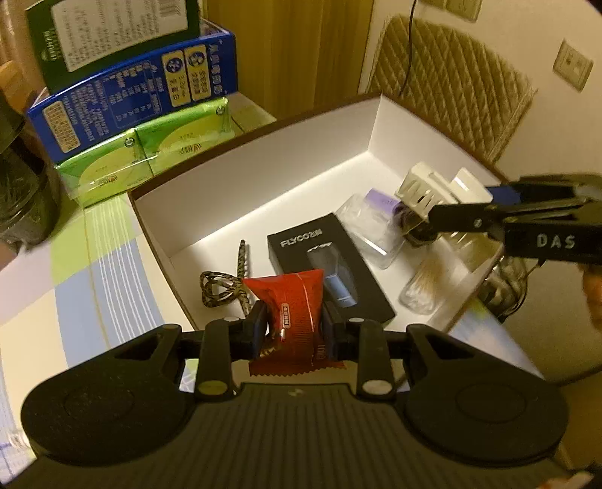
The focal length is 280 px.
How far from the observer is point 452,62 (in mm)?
479

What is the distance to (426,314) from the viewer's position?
0.276 m

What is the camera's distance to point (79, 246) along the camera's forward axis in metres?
0.306

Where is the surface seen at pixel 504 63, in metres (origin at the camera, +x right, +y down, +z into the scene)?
(0.447, -0.374, 0.379)

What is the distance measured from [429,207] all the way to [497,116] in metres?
0.506

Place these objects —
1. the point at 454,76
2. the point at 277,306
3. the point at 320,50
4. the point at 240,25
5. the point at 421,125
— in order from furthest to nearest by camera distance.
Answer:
the point at 320,50 → the point at 454,76 → the point at 240,25 → the point at 421,125 → the point at 277,306

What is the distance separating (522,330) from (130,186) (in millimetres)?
1036

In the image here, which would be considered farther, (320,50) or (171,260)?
(320,50)

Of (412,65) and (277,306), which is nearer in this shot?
(277,306)

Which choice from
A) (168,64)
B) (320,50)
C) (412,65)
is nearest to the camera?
(168,64)

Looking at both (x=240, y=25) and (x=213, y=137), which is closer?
(x=213, y=137)

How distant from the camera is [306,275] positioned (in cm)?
16.0

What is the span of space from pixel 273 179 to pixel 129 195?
17.1 centimetres

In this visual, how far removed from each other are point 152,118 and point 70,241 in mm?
211

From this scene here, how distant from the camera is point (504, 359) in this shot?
0.796 ft

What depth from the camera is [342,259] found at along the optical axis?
0.867 ft

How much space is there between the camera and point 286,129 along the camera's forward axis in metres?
0.283

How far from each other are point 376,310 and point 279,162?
192 millimetres

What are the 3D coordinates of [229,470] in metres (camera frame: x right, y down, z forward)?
(-0.012, 0.041, 0.036)

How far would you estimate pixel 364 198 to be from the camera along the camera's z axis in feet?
1.080

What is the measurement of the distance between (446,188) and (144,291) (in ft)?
1.024

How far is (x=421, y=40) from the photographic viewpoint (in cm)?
50.4

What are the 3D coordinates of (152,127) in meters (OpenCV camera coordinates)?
(-0.184, -0.143, 0.309)
